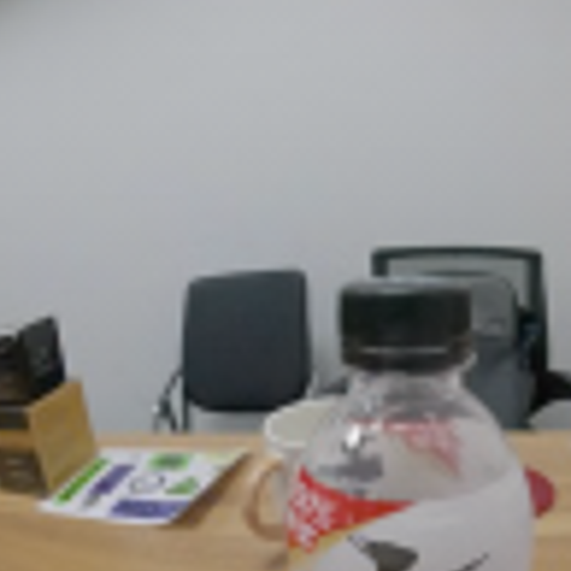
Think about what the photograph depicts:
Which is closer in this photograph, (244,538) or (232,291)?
(244,538)

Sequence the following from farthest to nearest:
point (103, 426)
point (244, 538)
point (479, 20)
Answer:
point (103, 426)
point (479, 20)
point (244, 538)

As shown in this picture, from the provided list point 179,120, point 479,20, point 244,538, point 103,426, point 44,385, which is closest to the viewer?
point 244,538

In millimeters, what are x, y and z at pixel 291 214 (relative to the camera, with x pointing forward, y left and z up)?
(1664, -11, 230)

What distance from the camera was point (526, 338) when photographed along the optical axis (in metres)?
1.035

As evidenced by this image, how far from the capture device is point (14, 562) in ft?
1.148

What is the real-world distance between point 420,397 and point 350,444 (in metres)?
0.019

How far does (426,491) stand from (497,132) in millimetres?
1597

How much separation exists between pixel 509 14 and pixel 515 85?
27.5 cm

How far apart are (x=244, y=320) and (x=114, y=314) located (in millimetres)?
682

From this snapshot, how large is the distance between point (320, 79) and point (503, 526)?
1.669 meters

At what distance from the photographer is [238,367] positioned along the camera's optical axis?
4.690 ft

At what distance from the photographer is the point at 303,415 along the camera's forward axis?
1.267ft

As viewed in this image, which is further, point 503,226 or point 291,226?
point 291,226

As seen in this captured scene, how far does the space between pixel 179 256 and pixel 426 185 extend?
33.24 inches

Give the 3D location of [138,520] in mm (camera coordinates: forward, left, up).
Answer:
(397, 136, -187)

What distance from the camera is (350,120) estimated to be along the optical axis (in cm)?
158.5

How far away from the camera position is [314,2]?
61.88 inches

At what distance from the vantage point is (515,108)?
1453 mm

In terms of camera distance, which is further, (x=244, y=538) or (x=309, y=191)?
(x=309, y=191)

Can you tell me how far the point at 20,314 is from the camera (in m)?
1.978

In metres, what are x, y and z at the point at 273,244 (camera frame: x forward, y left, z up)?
(1.690, 0.043, 0.137)

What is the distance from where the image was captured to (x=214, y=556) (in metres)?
0.339
